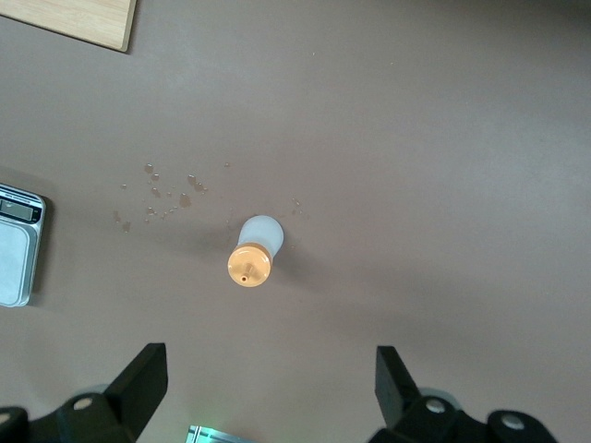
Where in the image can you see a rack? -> Not found
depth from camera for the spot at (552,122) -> 0.547 meters
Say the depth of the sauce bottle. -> 0.438 meters
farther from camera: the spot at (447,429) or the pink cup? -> Not in view
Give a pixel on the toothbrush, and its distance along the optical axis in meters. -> Not in the image
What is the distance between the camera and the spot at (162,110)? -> 0.565 meters
